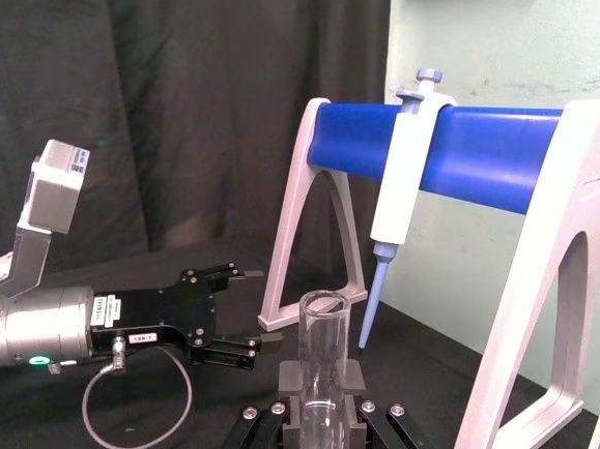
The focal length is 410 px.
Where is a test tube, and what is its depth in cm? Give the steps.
Pixel: (324, 308)
Edges: (301, 373), (344, 374)
Span in the image = sqrt((344 - 301)^2 + (374 - 373)^2) = 43 px
Actual span: about 1.5 cm
Depth = focal length * actual span / span in the image = 410 * 1.5 / 43 = 14.3 cm
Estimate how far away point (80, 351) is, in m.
0.31
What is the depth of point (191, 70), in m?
0.69
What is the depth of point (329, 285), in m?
0.64
